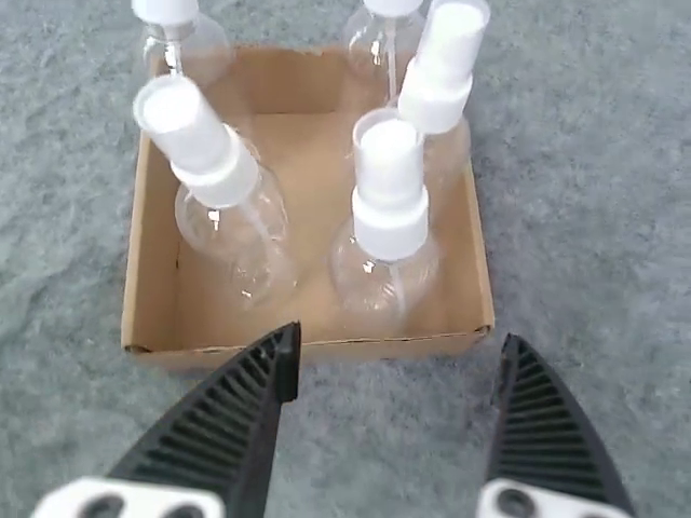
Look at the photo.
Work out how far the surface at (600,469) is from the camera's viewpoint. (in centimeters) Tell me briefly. I'd estimate 8.3 centimeters.
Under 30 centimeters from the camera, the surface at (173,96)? Yes
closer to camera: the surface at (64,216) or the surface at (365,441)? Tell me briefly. The surface at (365,441), by the look of it.
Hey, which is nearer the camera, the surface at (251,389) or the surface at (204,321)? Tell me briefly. I'd say the surface at (251,389).
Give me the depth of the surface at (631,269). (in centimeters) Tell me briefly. The surface at (631,269) sits about 27.4 centimeters away.
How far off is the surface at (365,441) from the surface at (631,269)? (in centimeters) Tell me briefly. Around 17.4 centimeters.
